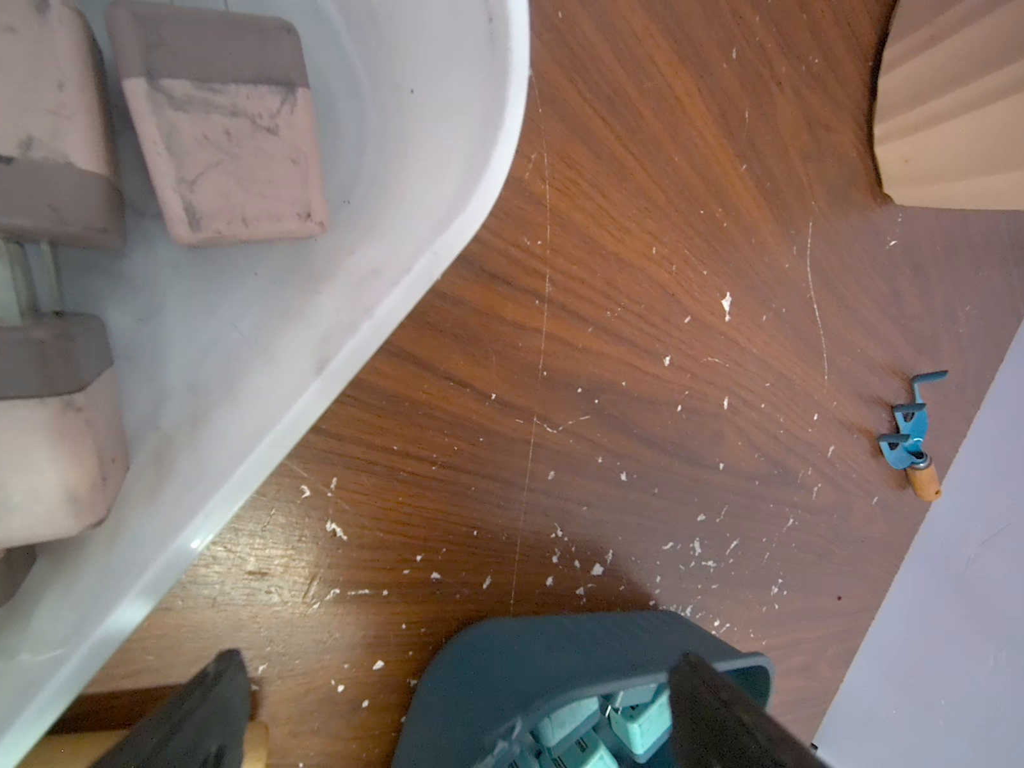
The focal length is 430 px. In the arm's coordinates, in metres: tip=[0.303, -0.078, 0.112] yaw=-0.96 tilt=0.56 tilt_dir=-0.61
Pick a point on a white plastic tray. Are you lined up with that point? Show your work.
White plastic tray: pixel (246, 331)
Going straight down, the gripper lands at: (336, 482)
Gap right in the picture: about -0.026 m
Gap up in the picture: about 0.057 m
Picture right, in the arm's axes = (cos(yaw), sin(yaw)) = (cos(-0.96), sin(-0.96)) = (0.574, -0.819)
Picture up, in the arm's axes = (-sin(yaw), cos(yaw)) = (0.819, 0.574)
Move = gap right * picture right + gap up * picture up = -0.026 * (0.574, -0.819) + 0.057 * (0.819, 0.574) = (0.032, 0.054) m
Goal = tip + move = (0.303, -0.078) + (0.032, 0.054) = (0.335, -0.024) m
Distance to move = sqrt(0.032^2 + 0.054^2) = 0.063 m
Lined up (within 0.02 m)? 0.063 >= 0.02, so no
